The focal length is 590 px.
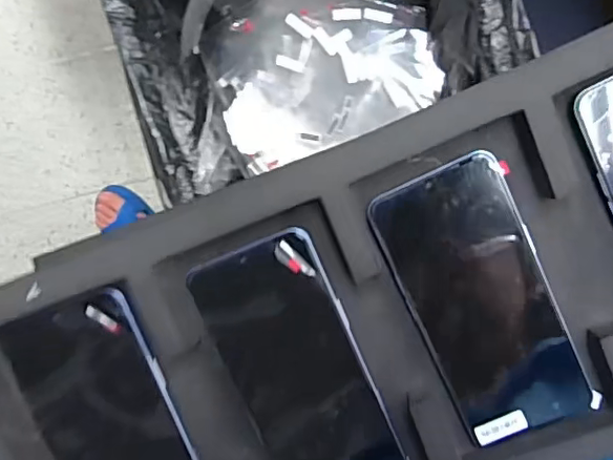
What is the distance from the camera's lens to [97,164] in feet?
3.831

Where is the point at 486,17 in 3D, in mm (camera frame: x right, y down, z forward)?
(154, -179, 498)

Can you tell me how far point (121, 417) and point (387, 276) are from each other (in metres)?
0.175

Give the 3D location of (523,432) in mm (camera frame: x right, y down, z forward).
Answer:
(129, 120, 323)

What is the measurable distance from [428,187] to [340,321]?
9.1cm

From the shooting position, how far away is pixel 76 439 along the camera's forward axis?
1.177ft

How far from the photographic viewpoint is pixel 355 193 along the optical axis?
0.314m

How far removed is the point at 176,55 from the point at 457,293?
41.1cm

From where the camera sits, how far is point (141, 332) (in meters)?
0.348

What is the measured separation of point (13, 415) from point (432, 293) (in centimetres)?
25.0

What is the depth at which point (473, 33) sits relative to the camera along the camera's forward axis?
522mm

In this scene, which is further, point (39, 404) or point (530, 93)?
point (39, 404)

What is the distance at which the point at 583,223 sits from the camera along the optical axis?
1.025ft

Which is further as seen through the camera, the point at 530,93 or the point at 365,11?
the point at 365,11

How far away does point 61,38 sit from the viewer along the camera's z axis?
3.820 ft

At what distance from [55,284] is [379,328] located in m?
0.179

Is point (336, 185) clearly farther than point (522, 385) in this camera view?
No

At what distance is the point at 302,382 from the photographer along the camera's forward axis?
0.337m

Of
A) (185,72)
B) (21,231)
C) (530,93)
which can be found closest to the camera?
(530,93)

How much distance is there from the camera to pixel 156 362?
13.81 inches

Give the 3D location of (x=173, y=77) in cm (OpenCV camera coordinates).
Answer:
(-11.8, -13.8, 58.3)

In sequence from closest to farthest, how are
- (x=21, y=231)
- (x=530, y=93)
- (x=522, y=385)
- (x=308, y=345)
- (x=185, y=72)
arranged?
(x=530, y=93)
(x=308, y=345)
(x=522, y=385)
(x=185, y=72)
(x=21, y=231)

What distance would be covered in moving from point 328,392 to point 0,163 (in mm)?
1014
